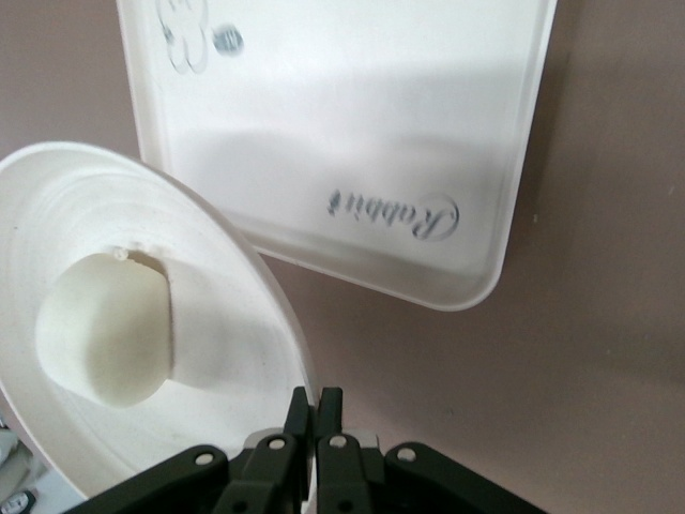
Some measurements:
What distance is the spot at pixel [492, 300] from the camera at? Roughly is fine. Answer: about 9 inches
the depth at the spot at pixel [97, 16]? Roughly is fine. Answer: about 14 inches
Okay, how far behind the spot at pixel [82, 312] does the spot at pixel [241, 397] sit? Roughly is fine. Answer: about 1 inch
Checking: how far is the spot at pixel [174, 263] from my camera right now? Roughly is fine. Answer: about 7 inches
